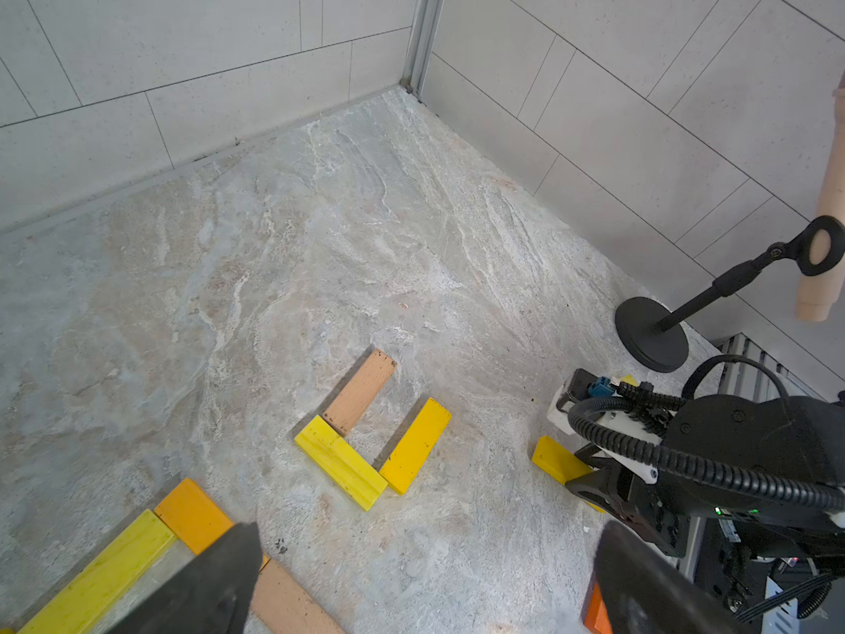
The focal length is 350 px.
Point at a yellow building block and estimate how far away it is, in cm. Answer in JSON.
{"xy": [102, 582], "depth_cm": 24.0}
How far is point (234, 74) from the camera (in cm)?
43.5
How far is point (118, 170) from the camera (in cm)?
39.8
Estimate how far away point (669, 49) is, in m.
0.474
